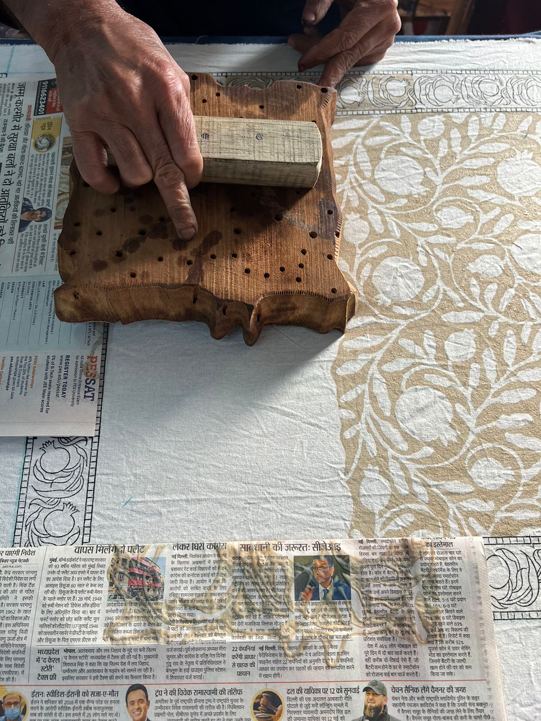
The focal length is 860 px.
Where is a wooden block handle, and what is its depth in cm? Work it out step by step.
Position in the image: (258, 151)
Endpoints: (107, 153), (321, 156)
Span in pixels = sqrt((321 - 107)^2 + (156 - 153)^2) = 214 px
Physical span ≈ 14.1 cm
Depth = focal length * physical span / span in pixels = 860 * 14.1 / 214 = 56.7 cm
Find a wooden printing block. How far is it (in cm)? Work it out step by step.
Position in the image: (228, 243)
Endpoints: (57, 288), (334, 202)
Span in pixels = sqrt((334 - 57)^2 + (288 - 202)^2) = 290 px
Physical span ≈ 19.3 cm
Depth = focal length * physical span / span in pixels = 860 * 19.3 / 290 = 57.2 cm
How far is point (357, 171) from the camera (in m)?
0.650
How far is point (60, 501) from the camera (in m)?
0.552
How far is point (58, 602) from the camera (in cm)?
52.3
